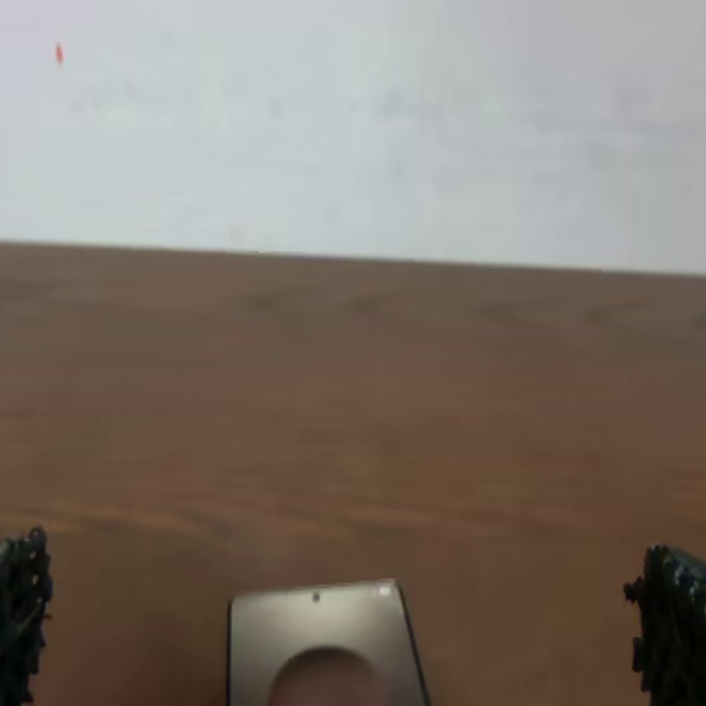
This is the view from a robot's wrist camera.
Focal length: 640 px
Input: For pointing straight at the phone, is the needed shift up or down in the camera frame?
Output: down
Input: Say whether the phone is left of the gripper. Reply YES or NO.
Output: YES
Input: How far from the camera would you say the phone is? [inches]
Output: 10.4 inches
